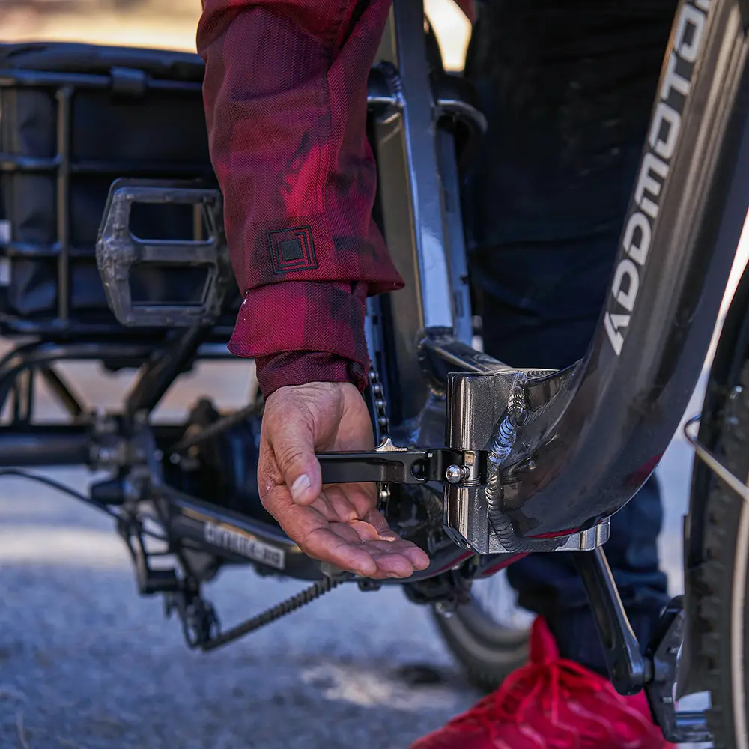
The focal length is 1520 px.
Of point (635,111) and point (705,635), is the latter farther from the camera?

no

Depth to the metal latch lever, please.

~86.2cm

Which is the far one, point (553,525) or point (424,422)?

point (424,422)

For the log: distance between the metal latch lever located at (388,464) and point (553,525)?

~9.9cm

